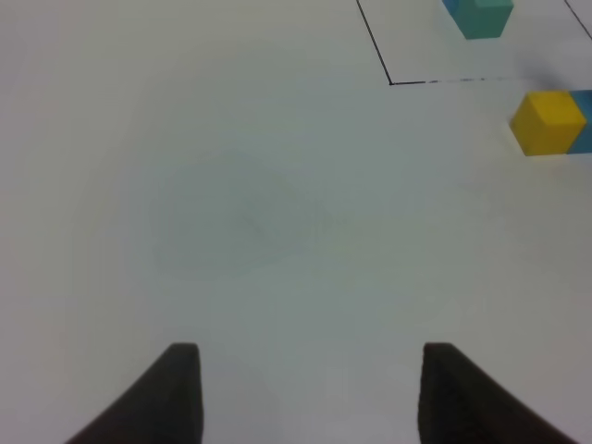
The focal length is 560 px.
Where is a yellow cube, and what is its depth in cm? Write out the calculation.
Pixel: (548, 123)
Endpoints: (546, 92), (550, 154)
Apparent size = √((550 - 546)² + (154 - 92)²) = 62 px
True size ≈ 4.6 cm
Distance = focal length · true size / apparent size = 560 · 4.6 / 62 = 41.5 cm
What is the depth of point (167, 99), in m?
0.452
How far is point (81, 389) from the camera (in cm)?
30.7
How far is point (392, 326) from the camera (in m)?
0.337
